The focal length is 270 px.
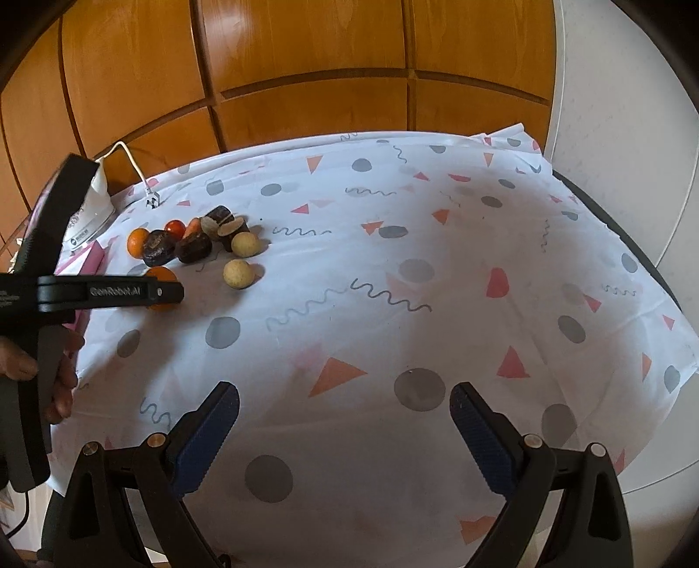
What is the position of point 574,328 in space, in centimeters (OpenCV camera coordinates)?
(19.3, 1.9, 16.3)

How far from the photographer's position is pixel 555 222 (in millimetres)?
265

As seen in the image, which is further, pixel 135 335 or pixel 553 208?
pixel 553 208

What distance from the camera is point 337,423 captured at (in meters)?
0.139

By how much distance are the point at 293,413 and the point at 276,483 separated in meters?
0.042

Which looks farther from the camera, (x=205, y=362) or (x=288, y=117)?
(x=288, y=117)

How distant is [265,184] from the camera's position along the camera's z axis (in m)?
0.360

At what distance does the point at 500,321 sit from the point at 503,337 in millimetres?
15

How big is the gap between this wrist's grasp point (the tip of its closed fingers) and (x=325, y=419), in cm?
3.2

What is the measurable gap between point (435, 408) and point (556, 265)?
20.9 centimetres

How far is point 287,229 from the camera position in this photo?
0.281 meters

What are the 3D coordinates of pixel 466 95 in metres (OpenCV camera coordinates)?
(0.252, -0.431, 0.382)

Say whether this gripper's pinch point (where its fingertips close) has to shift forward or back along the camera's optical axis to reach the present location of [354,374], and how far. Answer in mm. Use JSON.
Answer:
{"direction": "forward", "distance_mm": 30}

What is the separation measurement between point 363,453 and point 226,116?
0.567 meters

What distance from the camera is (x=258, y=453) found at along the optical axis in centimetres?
12.8

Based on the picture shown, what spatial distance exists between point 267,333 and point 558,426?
210 millimetres

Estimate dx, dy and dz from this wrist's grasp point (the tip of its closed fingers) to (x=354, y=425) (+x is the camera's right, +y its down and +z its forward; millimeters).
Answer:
(5, 29, 8)

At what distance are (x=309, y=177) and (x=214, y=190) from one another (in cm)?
15.2

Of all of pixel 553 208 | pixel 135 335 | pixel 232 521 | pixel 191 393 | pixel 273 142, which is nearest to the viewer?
pixel 232 521

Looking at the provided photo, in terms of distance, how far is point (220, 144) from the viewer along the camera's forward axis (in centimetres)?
43.3

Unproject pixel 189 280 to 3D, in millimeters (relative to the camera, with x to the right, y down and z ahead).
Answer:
(-152, -25, 233)

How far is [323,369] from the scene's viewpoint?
6.43 inches

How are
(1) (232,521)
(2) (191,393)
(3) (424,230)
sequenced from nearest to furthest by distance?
(1) (232,521), (2) (191,393), (3) (424,230)

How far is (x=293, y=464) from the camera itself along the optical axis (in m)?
0.124

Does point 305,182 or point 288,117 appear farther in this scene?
point 288,117

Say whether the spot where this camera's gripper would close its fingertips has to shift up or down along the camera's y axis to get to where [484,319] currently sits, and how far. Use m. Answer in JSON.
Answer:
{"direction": "up", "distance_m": 0.026}

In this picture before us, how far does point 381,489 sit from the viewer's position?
0.369 feet
